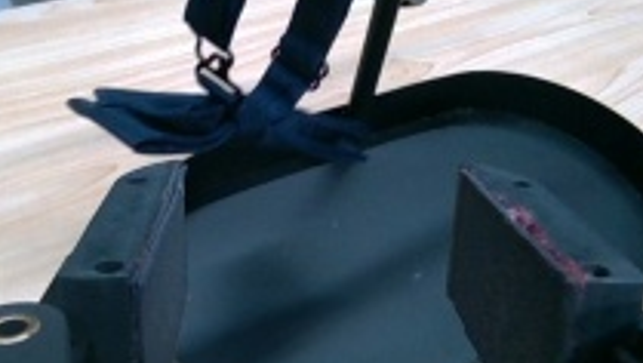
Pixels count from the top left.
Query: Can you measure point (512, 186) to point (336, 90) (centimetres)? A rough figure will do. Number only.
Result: 34
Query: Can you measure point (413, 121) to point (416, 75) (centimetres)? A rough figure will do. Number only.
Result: 6
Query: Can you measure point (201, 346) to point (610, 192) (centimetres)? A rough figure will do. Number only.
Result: 25
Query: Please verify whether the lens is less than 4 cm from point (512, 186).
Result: No.
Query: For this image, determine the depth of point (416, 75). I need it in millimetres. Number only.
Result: 454
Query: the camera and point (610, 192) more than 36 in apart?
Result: No.
